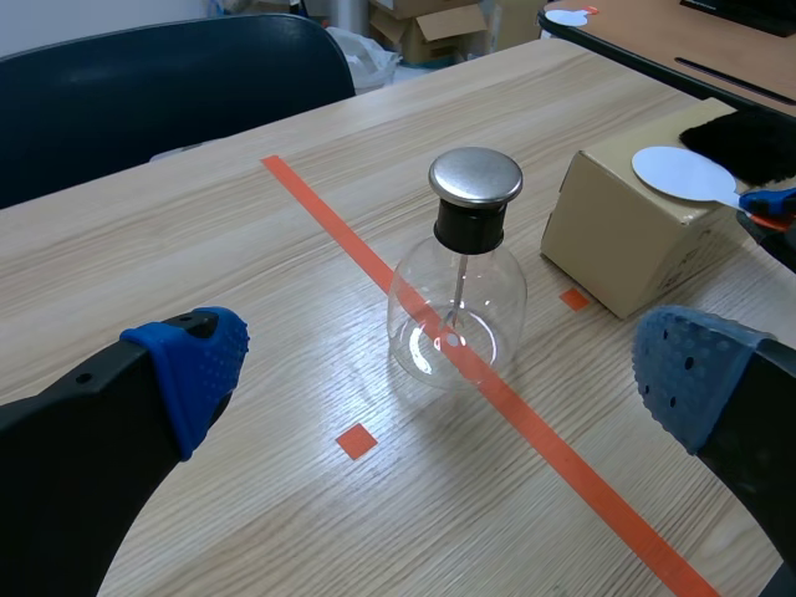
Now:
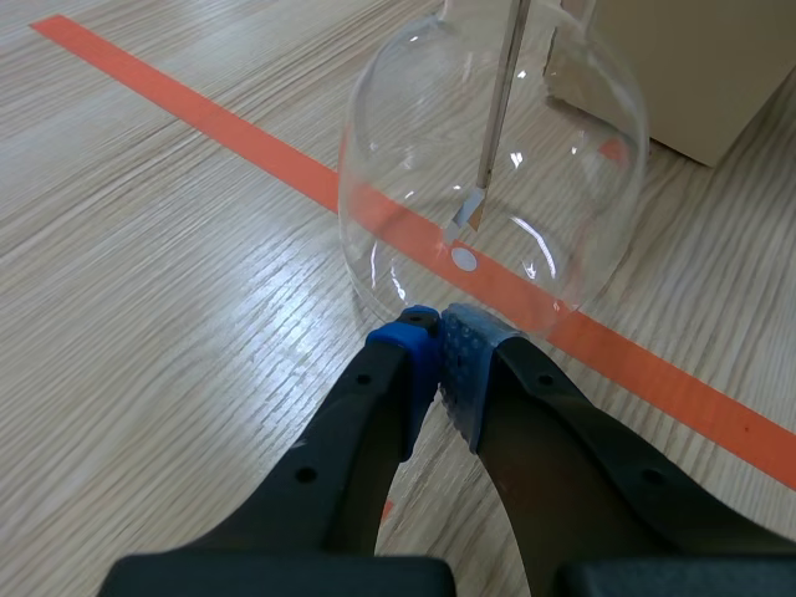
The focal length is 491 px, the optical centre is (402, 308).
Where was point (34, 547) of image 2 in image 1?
[227, 417]
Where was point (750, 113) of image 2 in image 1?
[637, 294]
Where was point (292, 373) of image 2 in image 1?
[349, 375]
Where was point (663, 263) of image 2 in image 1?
[564, 367]
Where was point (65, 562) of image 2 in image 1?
[238, 426]
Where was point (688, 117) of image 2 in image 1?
[609, 287]
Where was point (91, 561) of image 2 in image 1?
[248, 429]
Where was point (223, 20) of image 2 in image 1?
[363, 172]
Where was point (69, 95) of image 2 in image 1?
[273, 206]
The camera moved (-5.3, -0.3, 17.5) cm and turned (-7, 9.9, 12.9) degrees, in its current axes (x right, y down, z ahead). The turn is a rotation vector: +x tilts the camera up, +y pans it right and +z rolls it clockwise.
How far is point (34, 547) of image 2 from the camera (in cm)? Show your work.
Same point in image 1: (227, 417)
Lens distortion: small
Without the rotation = (227, 417) rotated by (7, -9.9, -12.9) degrees = (155, 409)
Shift in y = 409 − 547 = -138 px
Pixels from centre = 409 − 308 = 101 px
Depth = (focal length × move down − pixels from centre × move ahead) ÷ shift = (491 × (-0.3) − 101 × 17.5) ÷ (-138) = (-147.3 − 1767.5) ÷ (-138) = -1914.8 ÷ (-138) = 13.9 cm
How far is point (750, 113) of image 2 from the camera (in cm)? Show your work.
Same point in image 1: (637, 294)
Lens distortion: small
Without the rotation = (637, 294) rotated by (7, -9.9, -12.9) degrees = (528, 196)
Shift in x = 528 − 750 = -222 px
Pixels from centre = 528 − 402 = 126 px
Depth = (focal length × move right − pixels from centre × move ahead) ÷ shift = (491 × (-5.3) − 126 × 17.5) ÷ (-222) = (-2602.3 − 2205) ÷ (-222) = -4807.3 ÷ (-222) = 21.7 cm
